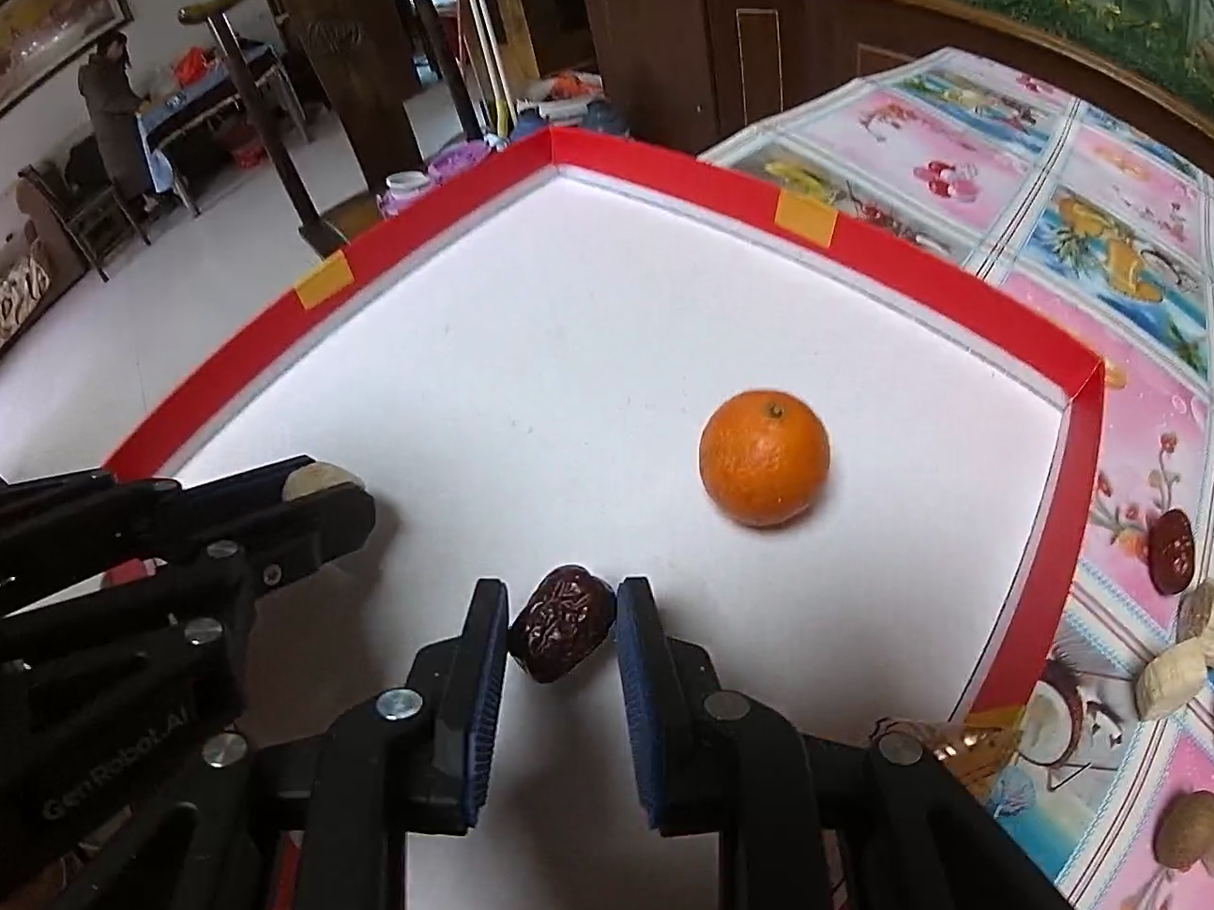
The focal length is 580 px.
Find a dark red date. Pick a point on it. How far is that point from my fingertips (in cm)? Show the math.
Where the fingertips would meet: at (561, 611), depth ≈ 12.9 cm
Dark red date: at (560, 625), depth ≈ 11.6 cm
Ahead = object depth - fingertip depth = 11.6 - 12.9 = -1.3 cm
Right of the fingertips ≈ 0.0 cm
Down from the fingertips ≈ -0.1 cm
Distance = √(ahead² + right² + down²) = √((-1.3)² + 0.0² + (-0.1)²) = 1.3 cm
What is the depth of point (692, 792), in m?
0.066
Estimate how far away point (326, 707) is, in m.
0.135
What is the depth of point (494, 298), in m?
0.216
